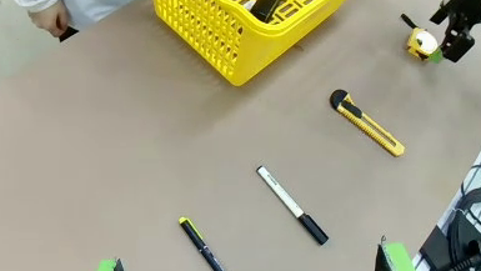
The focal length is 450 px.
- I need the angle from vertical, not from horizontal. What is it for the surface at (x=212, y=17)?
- Around 8 degrees
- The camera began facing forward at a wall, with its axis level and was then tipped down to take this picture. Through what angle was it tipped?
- Around 61 degrees
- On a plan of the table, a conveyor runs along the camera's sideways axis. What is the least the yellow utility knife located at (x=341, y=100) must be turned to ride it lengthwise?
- Around 42 degrees
